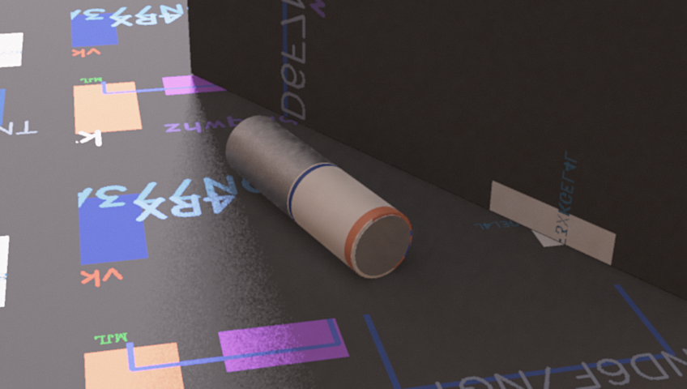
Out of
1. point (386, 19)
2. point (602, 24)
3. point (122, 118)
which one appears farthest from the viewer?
point (122, 118)

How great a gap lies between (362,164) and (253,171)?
0.041 meters

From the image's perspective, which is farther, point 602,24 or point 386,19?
point 386,19

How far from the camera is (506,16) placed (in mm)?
275

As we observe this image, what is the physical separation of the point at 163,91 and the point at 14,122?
5.1 cm

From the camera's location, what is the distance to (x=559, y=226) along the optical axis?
286 mm

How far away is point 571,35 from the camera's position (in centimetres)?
26.3

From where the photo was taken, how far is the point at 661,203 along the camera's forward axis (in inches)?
10.28

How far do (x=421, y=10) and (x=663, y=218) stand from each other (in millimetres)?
85

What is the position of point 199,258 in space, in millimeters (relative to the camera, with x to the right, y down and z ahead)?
(-36, 16, 279)

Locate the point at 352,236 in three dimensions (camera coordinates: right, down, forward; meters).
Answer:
(0.002, 0.010, 0.264)

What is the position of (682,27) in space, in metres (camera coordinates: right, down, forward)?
(0.074, -0.037, 0.242)

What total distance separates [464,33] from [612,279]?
74 mm

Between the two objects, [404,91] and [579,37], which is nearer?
[579,37]

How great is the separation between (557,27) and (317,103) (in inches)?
3.78

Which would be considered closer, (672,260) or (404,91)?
(672,260)

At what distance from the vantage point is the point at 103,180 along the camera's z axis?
1.033 ft

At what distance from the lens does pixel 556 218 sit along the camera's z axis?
0.938 ft

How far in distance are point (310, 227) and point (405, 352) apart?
0.048 metres

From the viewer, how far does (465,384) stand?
0.777 feet

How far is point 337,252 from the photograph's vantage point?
0.887 feet

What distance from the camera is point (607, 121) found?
0.264 m

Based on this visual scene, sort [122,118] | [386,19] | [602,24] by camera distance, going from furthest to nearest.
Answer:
[122,118]
[386,19]
[602,24]
